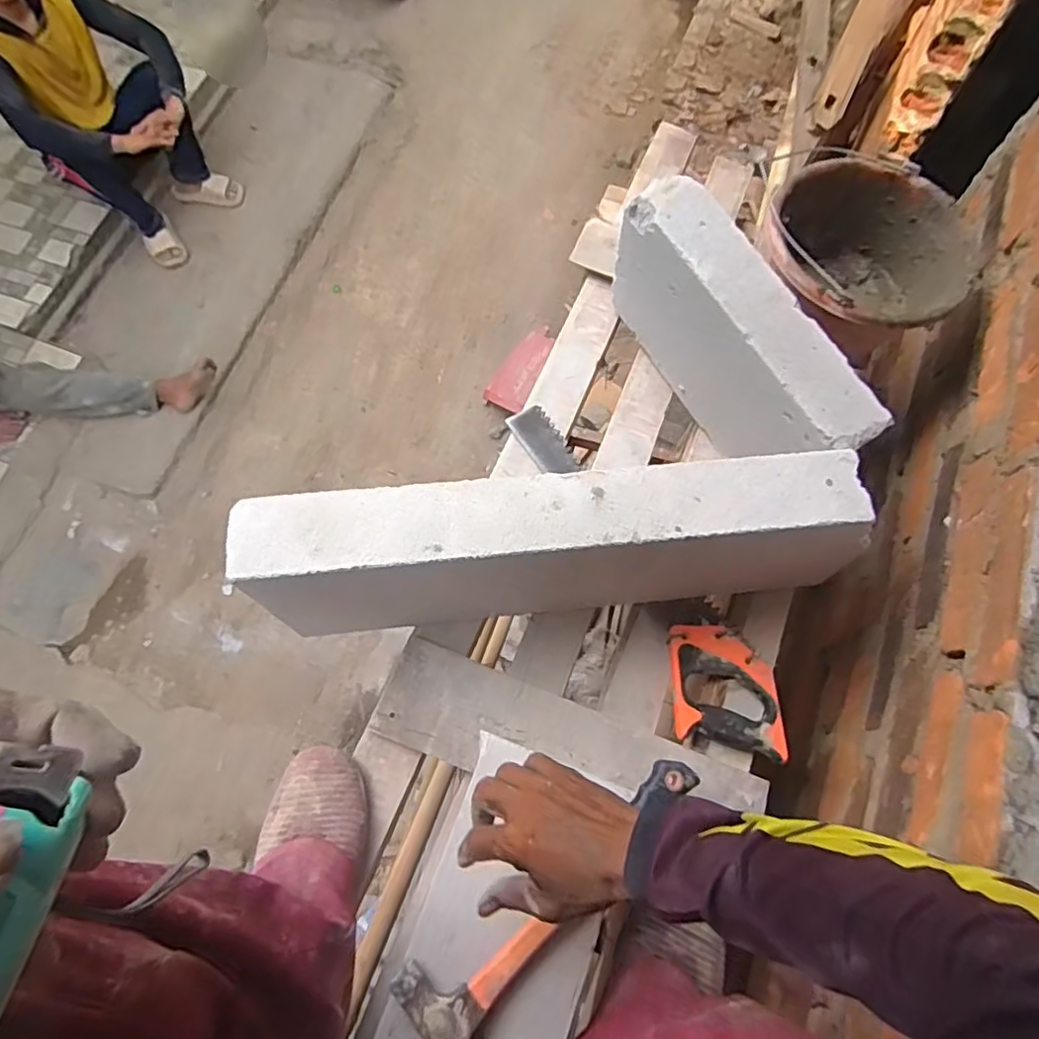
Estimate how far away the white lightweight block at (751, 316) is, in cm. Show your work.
Edge pixels: (645, 189), (856, 450)
True span ≈ 38.8 cm
Span in pixels = √((856 − 645)² + (450 − 189)²) = 336 px
Focal length ≈ 630 px
Distance from the camera = focal length × true span ÷ span in pixels = 630 × 38.8 ÷ 336 = 72.8 cm
